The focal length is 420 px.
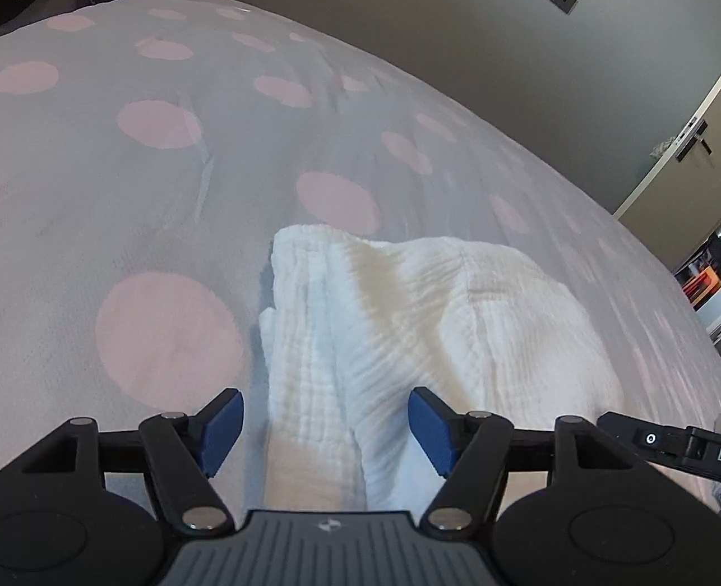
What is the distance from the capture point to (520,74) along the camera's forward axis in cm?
150.3

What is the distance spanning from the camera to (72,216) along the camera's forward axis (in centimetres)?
18.5

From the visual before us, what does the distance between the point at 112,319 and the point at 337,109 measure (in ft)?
1.252

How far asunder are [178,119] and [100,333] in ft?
0.696

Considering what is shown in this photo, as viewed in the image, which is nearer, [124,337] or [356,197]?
[124,337]

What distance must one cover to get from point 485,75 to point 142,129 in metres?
1.640

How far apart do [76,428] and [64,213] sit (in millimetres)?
160

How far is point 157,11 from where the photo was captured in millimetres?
480

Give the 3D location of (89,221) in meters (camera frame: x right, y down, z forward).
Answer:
(-0.147, -0.039, 0.190)

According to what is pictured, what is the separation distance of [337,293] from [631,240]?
3.858 ft

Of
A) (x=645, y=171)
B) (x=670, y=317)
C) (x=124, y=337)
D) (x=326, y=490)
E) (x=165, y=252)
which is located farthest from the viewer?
(x=645, y=171)

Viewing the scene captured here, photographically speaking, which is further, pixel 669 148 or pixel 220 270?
pixel 669 148

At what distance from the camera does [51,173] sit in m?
0.194

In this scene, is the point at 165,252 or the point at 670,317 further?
the point at 670,317

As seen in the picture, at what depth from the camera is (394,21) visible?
1.398 m

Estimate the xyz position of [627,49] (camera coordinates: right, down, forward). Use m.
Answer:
(1.232, -1.085, 1.348)

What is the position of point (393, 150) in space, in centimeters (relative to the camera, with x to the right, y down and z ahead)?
(3.8, -16.0, 44.8)

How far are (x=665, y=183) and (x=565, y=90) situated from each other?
2.283 feet

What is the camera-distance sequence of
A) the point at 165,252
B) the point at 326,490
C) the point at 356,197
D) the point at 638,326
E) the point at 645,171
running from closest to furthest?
the point at 326,490 < the point at 165,252 < the point at 356,197 < the point at 638,326 < the point at 645,171

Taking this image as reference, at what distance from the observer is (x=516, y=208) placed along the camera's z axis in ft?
1.810

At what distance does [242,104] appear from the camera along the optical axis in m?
0.359

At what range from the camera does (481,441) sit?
8.8 centimetres

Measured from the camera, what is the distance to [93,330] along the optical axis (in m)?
0.156
